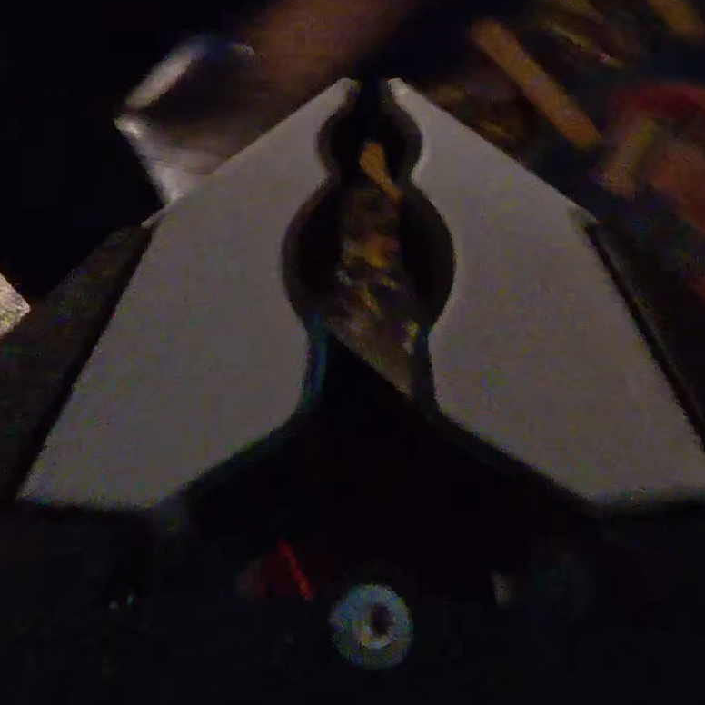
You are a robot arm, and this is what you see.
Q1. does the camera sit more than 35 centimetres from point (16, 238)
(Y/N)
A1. N.

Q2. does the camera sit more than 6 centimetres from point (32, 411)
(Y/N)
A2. Y.

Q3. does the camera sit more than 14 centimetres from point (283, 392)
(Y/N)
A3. N.

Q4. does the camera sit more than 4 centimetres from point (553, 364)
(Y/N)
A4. Y.

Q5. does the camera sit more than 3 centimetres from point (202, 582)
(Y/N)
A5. Y.

